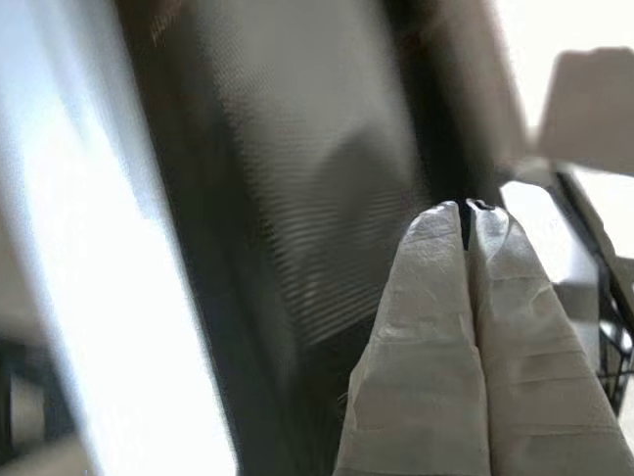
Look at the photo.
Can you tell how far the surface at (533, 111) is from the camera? Approx. 34.3 cm
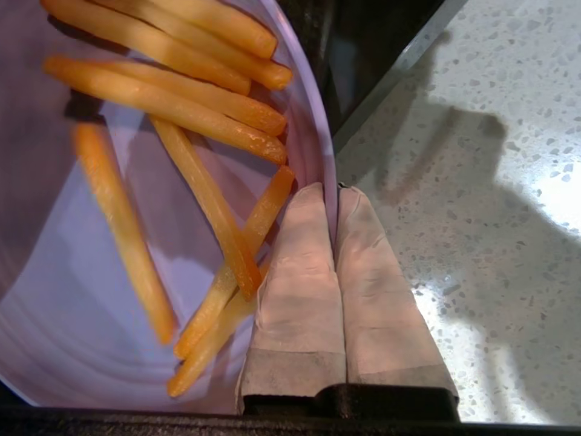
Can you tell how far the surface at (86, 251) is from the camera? Approx. 19.2 cm
